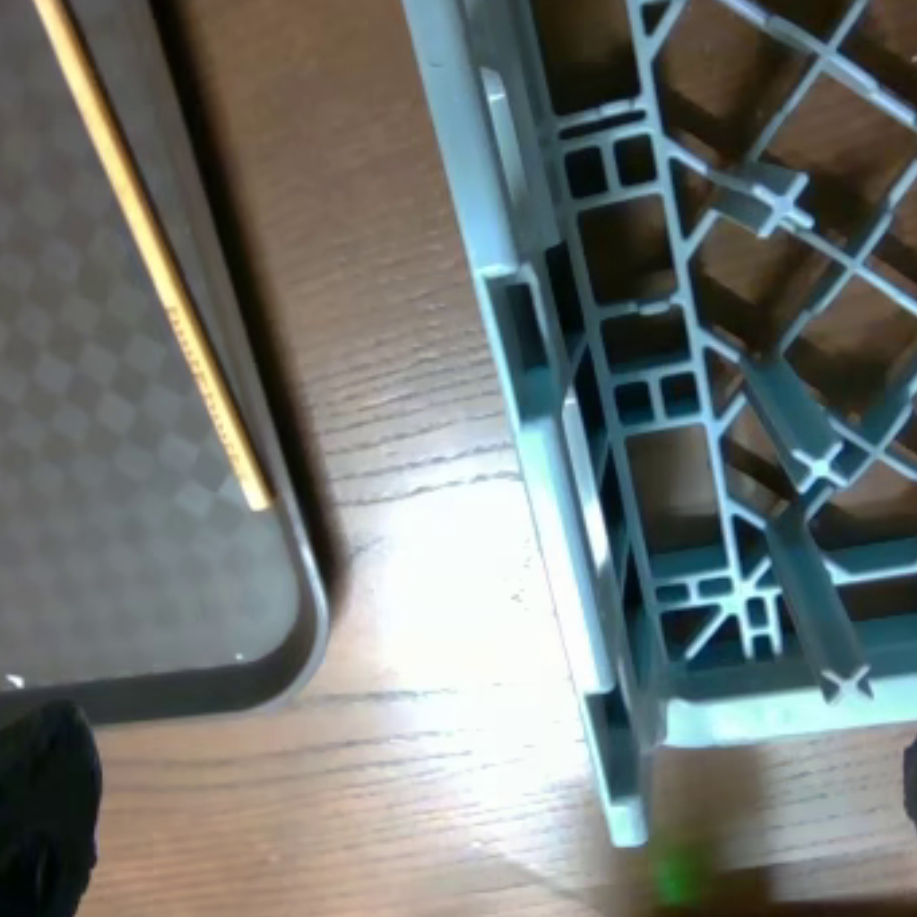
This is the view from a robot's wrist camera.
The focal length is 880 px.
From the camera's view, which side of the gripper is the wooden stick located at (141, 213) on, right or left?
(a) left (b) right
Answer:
a
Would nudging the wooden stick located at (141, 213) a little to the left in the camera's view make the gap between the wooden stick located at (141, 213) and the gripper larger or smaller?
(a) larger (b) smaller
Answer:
a
